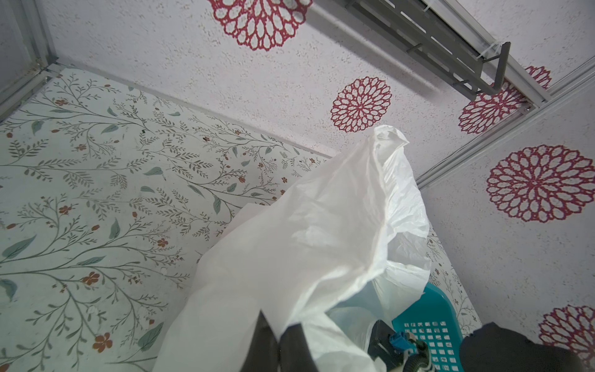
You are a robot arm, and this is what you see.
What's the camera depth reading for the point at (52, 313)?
Roughly 9.5 inches.

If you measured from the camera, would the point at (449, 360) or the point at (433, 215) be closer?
The point at (449, 360) is in front.

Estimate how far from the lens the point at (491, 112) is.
24.9 inches or so.

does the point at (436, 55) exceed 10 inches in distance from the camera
yep

